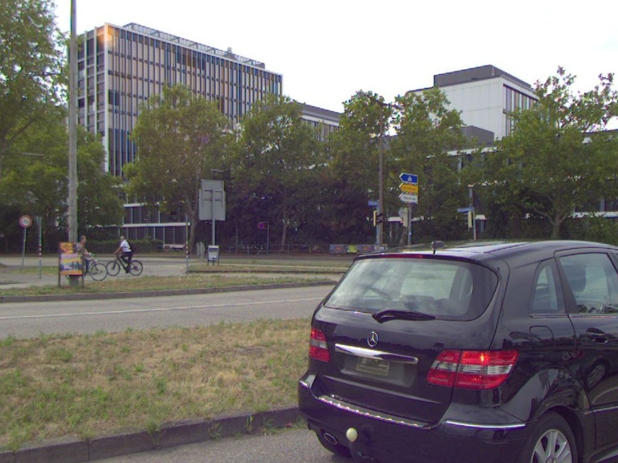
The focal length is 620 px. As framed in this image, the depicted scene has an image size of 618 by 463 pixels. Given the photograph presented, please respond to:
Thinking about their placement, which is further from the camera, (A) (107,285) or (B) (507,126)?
(B) (507,126)

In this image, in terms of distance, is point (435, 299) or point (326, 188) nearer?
point (435, 299)

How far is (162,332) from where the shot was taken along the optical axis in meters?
7.73

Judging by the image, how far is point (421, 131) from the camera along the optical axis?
150ft

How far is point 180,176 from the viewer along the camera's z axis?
64062 millimetres

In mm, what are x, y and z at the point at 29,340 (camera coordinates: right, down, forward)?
(-3104, 1158, 6728)

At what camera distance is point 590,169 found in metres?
40.5

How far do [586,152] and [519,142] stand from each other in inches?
165

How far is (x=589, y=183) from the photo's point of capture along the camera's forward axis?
42037mm

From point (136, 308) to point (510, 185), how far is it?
35839 millimetres

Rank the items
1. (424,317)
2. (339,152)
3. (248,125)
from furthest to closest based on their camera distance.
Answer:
(248,125) > (339,152) > (424,317)

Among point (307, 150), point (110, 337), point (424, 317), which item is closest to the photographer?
point (424, 317)

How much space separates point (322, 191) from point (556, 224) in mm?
20477

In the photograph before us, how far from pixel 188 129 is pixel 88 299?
5529cm

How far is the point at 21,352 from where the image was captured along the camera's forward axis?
247 inches

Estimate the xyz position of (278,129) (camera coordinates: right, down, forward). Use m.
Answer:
(-2.67, -8.46, 53.78)

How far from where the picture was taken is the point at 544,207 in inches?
1772

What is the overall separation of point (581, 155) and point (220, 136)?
3084 centimetres

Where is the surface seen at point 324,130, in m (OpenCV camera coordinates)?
(1.22, -7.92, 51.24)

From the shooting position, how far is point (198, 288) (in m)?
18.1

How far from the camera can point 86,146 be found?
7831 cm

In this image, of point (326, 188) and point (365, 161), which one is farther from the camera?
point (326, 188)

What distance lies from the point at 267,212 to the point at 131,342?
5211cm
